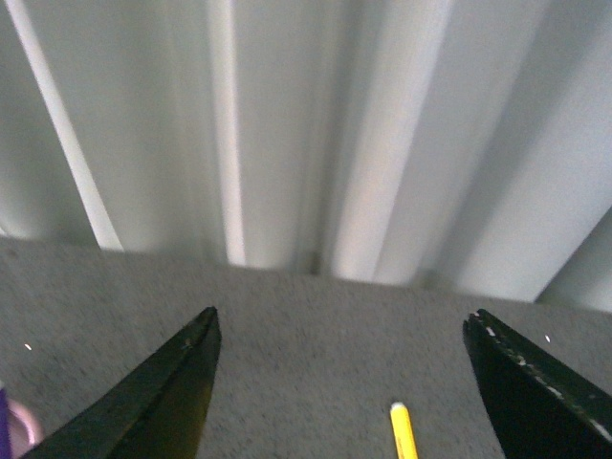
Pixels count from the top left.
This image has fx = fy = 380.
Looking at this photo, what's the depth of the point at (x=232, y=413)?
A) 17.8 cm
B) 8.1 cm
C) 38.9 cm
D) 84.9 cm
C

Looking at this photo, what's the depth of the point at (x=361, y=366)?
A) 26.5 cm
B) 44.0 cm
B

Looking at this photo, what's the depth of the point at (x=291, y=432)?
A) 37.3 cm
B) 61.1 cm
C) 14.0 cm
D) 22.8 cm
A

Looking at this photo, what's the depth of the point at (x=526, y=388)?
A) 7.3 cm
B) 3.9 cm
A

Looking at this photo, what's the depth of the point at (x=492, y=419)?
A) 8.6 cm
B) 5.7 cm
A

Looking at this photo, what's the depth of the point at (x=511, y=297)?
A) 90.9 cm
B) 14.2 cm
C) 49.0 cm
D) 26.4 cm
C

For this image, determine the depth of the point at (x=227, y=225).
A) 165.8 cm
B) 45.2 cm
C) 86.6 cm
B

Can you measure the point at (x=526, y=388) to the point at (x=227, y=225)?
A) 22.2 cm
B) 12.2 cm
C) 40.5 cm
C

